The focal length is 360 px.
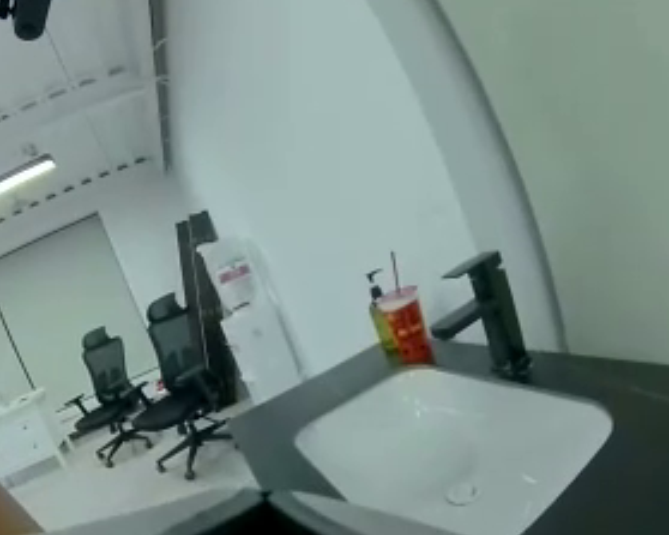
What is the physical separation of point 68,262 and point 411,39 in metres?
3.85

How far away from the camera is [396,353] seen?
2.630 ft

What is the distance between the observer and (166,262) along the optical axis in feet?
11.86

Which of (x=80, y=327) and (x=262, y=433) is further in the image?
(x=80, y=327)

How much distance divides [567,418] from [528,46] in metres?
0.58

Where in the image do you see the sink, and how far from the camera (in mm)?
[456, 445], 495 mm

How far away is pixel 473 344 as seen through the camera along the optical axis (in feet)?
2.31

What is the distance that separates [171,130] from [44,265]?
6.368 feet

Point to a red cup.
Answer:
(404, 332)

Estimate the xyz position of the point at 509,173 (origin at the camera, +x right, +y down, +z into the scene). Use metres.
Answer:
(0.351, -0.190, 0.717)

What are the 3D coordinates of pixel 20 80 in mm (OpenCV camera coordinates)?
(-1926, -1292, 1721)

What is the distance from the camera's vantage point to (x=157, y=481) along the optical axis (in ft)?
6.39

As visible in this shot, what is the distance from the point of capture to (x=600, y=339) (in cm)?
64.7

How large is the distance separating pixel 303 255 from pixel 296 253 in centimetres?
7.2

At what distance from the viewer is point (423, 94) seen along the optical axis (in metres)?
0.66

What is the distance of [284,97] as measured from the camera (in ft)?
3.54

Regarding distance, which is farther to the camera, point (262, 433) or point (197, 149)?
point (197, 149)

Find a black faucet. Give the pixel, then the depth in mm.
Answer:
[490,310], 530 mm

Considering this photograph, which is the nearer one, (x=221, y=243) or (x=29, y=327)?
(x=221, y=243)

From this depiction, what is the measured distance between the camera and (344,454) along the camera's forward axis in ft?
1.78
